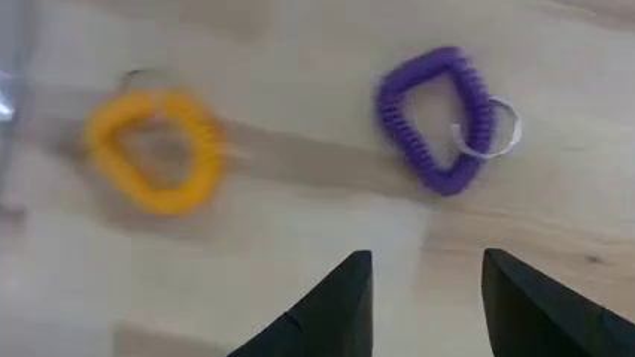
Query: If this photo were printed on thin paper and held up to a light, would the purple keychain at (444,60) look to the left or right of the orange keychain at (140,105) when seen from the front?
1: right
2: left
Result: 1
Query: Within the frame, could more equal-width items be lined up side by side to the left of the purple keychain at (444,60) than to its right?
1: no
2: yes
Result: 2
